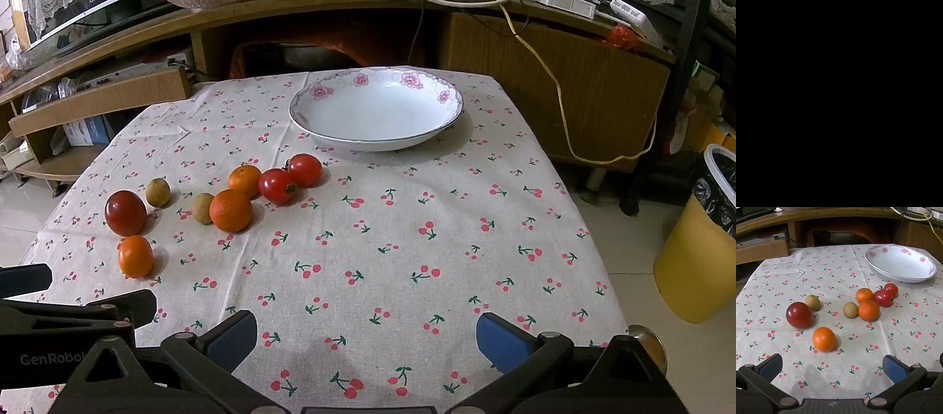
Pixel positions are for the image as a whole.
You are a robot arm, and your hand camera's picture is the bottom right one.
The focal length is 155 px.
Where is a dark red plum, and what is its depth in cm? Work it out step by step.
Location: (799, 314)
Edge pixels: (798, 301), (800, 329)
Size in the image = √((800 − 798)² + (329 − 301)²) = 28 px
Physical size ≈ 4.3 cm
Depth = focal length × physical size / size in the image = 155 × 4.3 / 28 = 23.8 cm
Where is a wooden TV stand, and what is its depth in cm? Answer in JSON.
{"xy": [852, 214], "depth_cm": 41.3}
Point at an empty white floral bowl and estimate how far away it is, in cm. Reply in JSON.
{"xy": [901, 264], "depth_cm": 36.9}
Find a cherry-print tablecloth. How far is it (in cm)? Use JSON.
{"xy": [925, 320], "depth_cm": 24.2}
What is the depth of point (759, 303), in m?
0.298
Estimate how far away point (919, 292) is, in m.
0.294
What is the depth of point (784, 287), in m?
0.334
